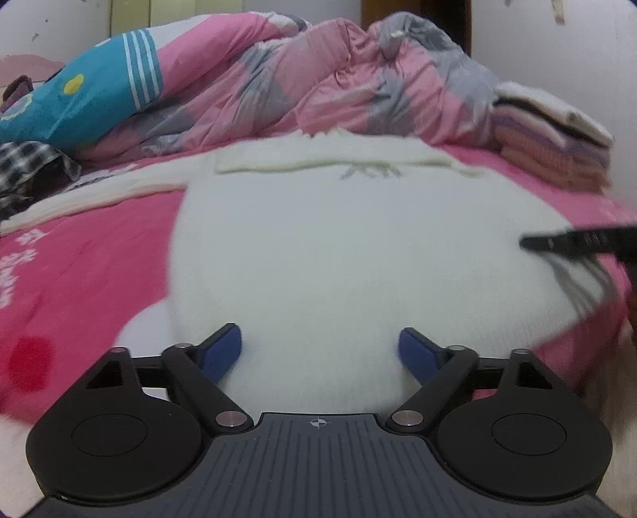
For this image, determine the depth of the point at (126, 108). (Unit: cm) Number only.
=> 49.4
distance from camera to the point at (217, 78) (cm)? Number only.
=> 60.9
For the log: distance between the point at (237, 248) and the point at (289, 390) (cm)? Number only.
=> 12.7
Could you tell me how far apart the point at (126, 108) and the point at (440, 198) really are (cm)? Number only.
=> 65.4
